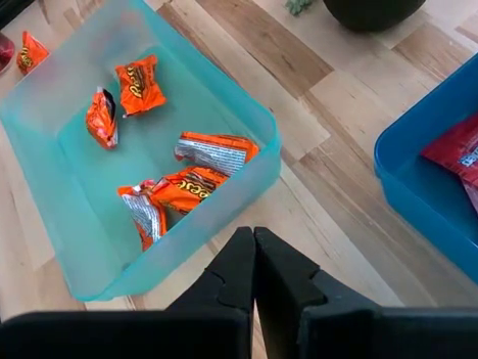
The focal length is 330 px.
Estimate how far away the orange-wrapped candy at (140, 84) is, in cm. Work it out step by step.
Physical span ≈ 3.8 cm
Endpoints: (121, 89), (155, 82)
Span in the image = sqrt((155 - 121)^2 + (89 - 82)^2) = 35 px
Depth = focal length * physical span / span in the image = 330 * 3.8 / 35 = 35.8 cm
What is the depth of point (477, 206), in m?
0.214
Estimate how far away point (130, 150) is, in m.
0.345
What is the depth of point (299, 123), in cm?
29.0
